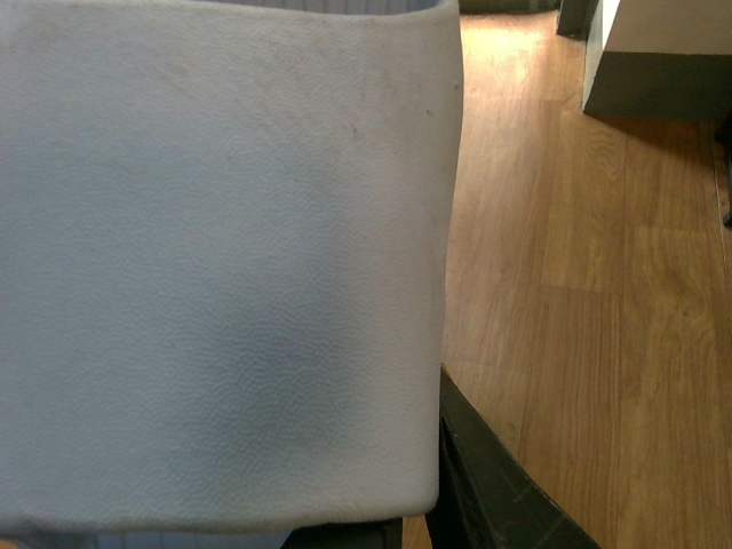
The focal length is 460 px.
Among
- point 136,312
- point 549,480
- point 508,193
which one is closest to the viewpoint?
point 136,312

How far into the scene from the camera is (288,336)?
0.202 ft

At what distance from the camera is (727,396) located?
0.488 meters

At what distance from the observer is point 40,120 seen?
0.197 ft

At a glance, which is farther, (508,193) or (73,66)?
(508,193)

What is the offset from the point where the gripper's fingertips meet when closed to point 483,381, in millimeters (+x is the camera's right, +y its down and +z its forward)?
(125, 92, 415)

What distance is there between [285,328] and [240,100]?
31 mm

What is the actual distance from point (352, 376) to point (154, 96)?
46 mm

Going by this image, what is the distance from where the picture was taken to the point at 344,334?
6.4 cm

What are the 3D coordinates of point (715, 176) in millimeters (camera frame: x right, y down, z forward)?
(484, -144, 624)

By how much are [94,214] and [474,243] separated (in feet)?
1.899

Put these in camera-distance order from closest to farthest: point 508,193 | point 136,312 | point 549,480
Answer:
1. point 136,312
2. point 549,480
3. point 508,193

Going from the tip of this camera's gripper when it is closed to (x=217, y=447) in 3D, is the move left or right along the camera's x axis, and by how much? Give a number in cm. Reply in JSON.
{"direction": "left", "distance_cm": 2.8}

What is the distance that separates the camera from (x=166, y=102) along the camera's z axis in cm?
6.0

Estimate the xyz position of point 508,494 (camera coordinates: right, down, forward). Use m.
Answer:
(0.020, 0.030, 0.063)

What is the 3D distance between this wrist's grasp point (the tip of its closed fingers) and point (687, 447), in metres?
0.511

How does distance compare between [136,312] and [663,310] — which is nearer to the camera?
[136,312]

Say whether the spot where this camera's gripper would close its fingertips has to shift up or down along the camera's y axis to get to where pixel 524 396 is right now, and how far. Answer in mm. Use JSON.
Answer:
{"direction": "down", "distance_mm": 107}

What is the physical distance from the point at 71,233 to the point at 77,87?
20 mm

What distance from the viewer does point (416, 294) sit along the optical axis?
0.227 feet

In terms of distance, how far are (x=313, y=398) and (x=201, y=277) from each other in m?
0.022

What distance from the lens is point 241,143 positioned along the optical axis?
0.199ft

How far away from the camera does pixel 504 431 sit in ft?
1.601

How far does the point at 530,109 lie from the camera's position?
0.734m

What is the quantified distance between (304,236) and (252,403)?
0.023 meters

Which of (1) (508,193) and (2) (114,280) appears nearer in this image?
(2) (114,280)

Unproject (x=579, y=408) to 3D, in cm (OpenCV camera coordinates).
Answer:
(23.2, 13.9, 49.3)
